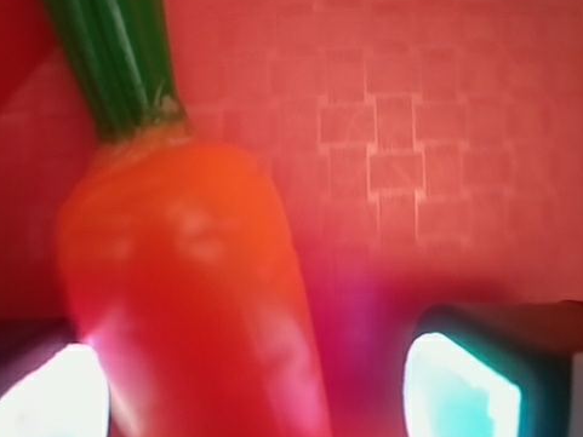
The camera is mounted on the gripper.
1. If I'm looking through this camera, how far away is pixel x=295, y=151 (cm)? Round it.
8 cm
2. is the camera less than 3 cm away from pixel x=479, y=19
no
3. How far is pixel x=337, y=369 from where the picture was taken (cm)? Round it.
8 cm
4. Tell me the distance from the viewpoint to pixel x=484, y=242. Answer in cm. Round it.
8 cm
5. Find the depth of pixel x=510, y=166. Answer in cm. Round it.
8 cm
